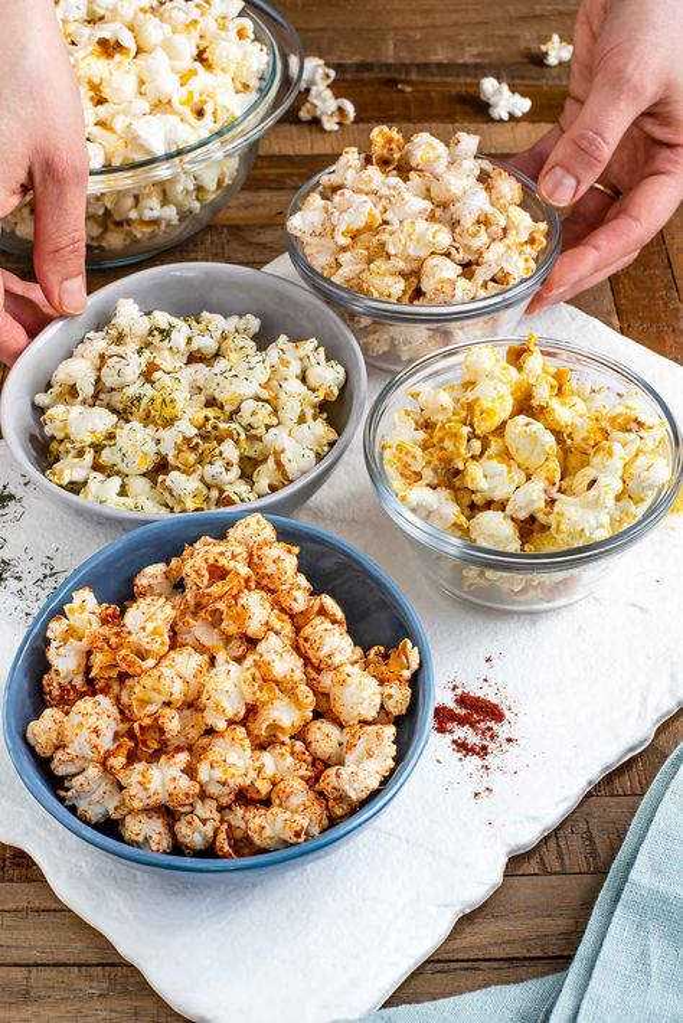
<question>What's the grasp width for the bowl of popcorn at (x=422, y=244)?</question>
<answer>11.9 cm</answer>
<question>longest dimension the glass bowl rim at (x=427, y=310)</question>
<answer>10.9 cm</answer>
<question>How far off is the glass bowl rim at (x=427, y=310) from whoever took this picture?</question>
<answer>81.8 cm</answer>
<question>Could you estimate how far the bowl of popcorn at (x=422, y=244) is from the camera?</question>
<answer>81.7 cm</answer>
